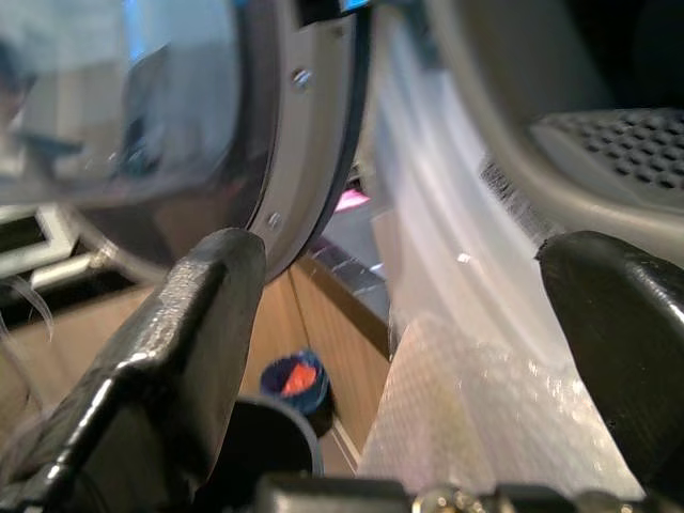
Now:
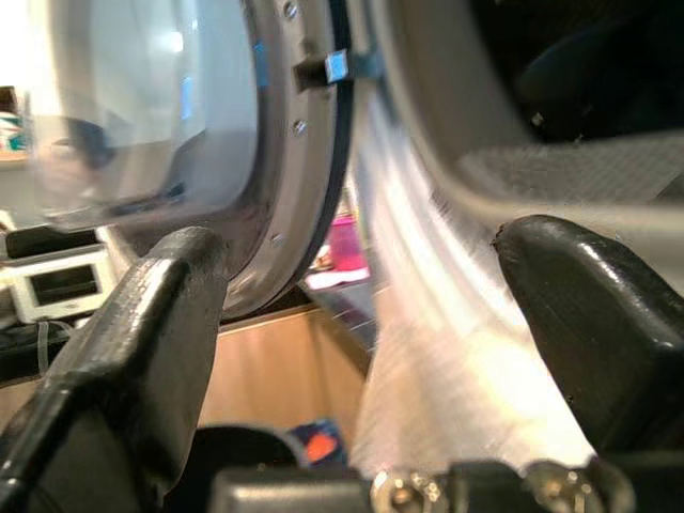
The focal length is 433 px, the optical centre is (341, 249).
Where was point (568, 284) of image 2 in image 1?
on the gripper
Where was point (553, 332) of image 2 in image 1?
on the gripper
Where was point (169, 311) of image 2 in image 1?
on the gripper
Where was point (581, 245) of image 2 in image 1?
on the gripper
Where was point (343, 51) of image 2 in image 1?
out of view
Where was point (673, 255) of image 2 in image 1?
out of view
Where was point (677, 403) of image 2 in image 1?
on the gripper
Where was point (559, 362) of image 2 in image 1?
on the gripper
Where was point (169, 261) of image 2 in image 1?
on the gripper
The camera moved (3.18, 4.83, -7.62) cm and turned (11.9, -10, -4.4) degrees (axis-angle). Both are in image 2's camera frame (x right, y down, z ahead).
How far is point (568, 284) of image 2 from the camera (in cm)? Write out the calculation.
Match in image 1: it moves with the camera, so can't triangulate
Estimated depth ≈ 7.6 cm
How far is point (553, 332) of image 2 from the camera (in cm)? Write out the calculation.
Match in image 1: it moves with the camera, so can't triangulate
Estimated depth ≈ 8.2 cm
